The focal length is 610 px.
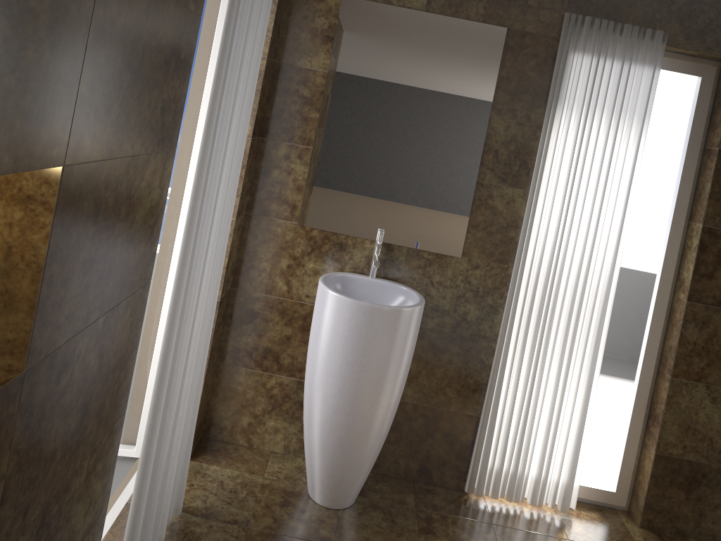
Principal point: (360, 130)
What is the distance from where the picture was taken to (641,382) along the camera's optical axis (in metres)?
2.90

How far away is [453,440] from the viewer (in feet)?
9.25

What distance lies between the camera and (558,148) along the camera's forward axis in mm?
2782

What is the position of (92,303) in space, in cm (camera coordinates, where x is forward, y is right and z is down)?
(126, -56, 36)

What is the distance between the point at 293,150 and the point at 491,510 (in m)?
1.84

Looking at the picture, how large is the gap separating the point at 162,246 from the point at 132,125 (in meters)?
1.44

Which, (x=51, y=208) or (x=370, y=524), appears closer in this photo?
(x=51, y=208)

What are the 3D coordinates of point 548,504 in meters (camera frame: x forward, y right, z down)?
(2.78, 0.86, 1.70)

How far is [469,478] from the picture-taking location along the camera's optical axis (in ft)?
9.07

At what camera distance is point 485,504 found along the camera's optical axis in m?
2.75

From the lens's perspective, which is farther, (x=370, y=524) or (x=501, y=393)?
(x=501, y=393)

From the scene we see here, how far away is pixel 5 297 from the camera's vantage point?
3.38 ft

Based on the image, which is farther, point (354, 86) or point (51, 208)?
point (354, 86)

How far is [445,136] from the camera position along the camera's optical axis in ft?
9.16

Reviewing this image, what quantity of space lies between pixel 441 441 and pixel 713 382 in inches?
50.3

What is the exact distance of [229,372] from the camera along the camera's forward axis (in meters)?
2.84

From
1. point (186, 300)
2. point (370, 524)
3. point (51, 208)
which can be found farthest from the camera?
point (370, 524)

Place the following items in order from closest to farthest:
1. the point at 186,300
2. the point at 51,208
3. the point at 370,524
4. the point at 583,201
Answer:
the point at 51,208 < the point at 186,300 < the point at 370,524 < the point at 583,201

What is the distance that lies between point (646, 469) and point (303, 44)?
2.55 meters

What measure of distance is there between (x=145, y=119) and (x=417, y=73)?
1.63m

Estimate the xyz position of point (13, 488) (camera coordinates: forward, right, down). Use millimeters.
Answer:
(1077, -614, 633)

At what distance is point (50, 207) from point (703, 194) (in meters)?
2.78

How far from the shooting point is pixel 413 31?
2.79 m
